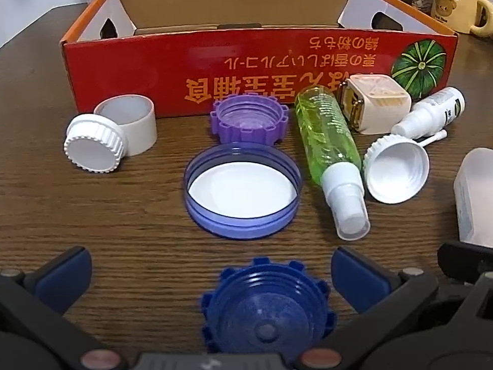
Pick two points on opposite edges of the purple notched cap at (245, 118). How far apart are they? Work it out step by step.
Physical size ≈ 5.4 cm
Edge pixels: (210, 117), (288, 121)
Apparent size = sqrt((288 - 210)^2 + (121 - 117)^2) = 78 px
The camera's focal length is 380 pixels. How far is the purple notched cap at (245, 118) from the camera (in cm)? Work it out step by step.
Distance from the camera = focal length * physical size / apparent size = 380 * 5.4 / 78 = 26.3 cm
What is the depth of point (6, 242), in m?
0.198
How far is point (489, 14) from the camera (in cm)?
47.1
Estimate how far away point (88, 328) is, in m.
0.156
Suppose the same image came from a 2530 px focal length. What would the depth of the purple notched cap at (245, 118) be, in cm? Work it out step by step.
Distance from the camera = focal length * physical size / apparent size = 2530 * 5.4 / 78 = 175.2 cm
